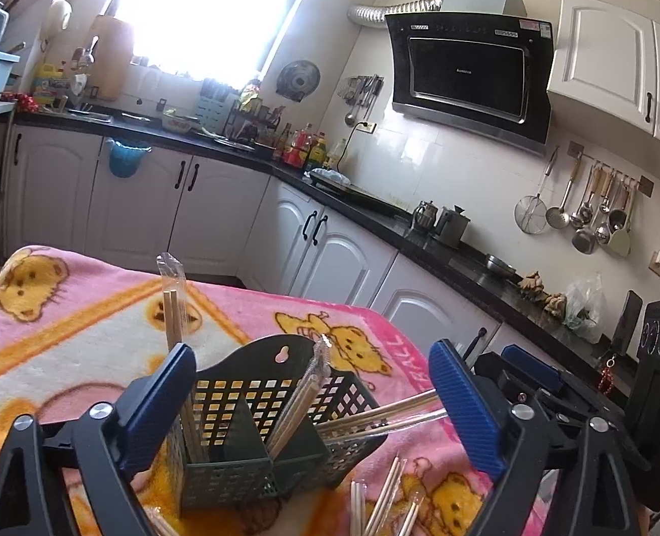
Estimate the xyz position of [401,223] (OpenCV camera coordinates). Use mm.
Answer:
(291, -180, 1239)

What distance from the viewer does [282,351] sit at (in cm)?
24.5

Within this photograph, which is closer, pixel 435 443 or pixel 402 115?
pixel 435 443

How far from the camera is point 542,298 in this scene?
3.054 ft

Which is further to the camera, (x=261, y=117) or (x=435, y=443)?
(x=261, y=117)

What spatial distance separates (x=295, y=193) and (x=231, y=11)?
53.15 inches

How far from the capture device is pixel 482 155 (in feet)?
4.177

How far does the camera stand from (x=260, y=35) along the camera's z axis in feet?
5.168

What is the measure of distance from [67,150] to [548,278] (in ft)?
6.467

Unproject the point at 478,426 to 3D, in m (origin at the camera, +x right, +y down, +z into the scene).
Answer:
(0.046, 0.047, 0.077)

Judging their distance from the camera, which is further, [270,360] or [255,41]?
[255,41]

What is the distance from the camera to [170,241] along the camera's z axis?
51.65 inches

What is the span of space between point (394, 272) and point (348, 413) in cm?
71.2

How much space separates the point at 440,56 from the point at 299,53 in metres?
0.995

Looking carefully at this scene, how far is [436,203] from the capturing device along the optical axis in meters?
1.448

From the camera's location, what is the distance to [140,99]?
130.1 centimetres

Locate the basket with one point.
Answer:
(258, 429)

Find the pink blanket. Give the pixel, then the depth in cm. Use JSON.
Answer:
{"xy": [56, 349], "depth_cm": 25.4}

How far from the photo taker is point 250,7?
142.5 cm
